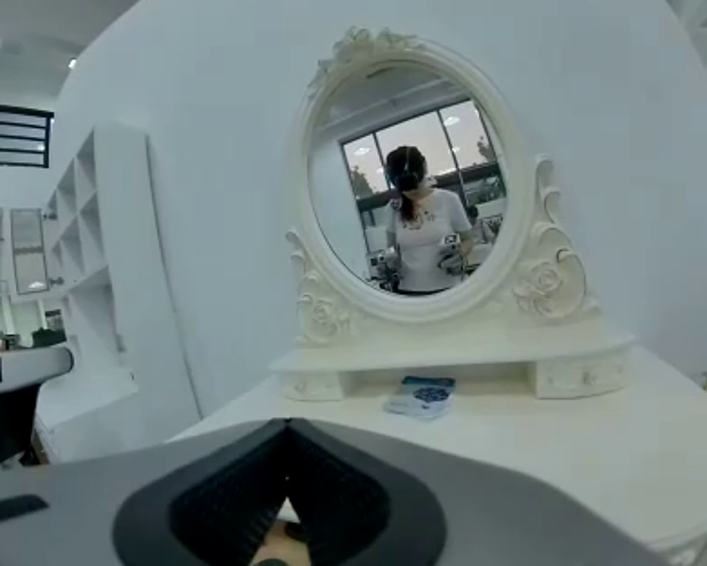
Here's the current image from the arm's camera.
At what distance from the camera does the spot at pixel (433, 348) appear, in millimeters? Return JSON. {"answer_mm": 565}
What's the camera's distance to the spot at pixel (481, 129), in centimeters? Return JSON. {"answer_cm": 54.8}
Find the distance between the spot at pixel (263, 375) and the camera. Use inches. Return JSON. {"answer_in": 33.4}
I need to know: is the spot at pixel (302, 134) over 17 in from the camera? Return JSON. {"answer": true}
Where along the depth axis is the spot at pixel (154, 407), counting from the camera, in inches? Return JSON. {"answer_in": 32.5}
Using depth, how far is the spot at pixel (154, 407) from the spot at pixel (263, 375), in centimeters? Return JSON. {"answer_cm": 49.9}
